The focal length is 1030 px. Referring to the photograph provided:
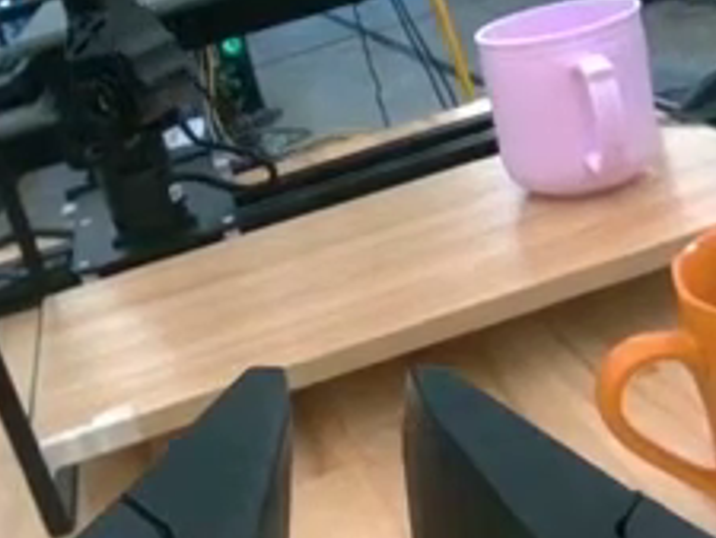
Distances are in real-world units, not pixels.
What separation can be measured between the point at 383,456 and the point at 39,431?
15.4 centimetres

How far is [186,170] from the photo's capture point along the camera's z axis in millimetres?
799

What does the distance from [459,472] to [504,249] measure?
1.429 ft

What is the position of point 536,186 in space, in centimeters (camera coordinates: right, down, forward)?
(9.4, -4.5, 56.2)

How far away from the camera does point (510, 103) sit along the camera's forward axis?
0.546 m

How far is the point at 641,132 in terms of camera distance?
542 mm

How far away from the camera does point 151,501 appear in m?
0.073

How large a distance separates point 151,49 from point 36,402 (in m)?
0.308

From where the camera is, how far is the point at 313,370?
0.458 metres

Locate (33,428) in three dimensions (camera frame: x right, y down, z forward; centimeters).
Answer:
(-14.4, 7.0, 44.7)

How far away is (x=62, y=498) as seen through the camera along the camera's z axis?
0.454 metres

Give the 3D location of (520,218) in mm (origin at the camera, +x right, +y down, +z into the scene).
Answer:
(84, -27, 553)

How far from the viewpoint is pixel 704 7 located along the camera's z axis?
14.101 ft

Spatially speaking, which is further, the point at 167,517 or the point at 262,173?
the point at 262,173

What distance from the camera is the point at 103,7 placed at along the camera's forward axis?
688 millimetres

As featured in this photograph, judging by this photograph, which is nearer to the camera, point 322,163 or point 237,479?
point 237,479

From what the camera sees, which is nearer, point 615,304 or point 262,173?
point 615,304

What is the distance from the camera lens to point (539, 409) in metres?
0.462

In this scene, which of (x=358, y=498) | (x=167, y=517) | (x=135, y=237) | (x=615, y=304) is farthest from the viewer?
(x=135, y=237)

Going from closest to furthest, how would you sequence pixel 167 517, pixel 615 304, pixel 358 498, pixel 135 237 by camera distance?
1. pixel 167 517
2. pixel 358 498
3. pixel 615 304
4. pixel 135 237

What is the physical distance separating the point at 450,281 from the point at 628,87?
13.7cm

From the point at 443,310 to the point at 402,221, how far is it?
0.444 feet

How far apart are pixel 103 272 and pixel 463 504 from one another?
0.645m
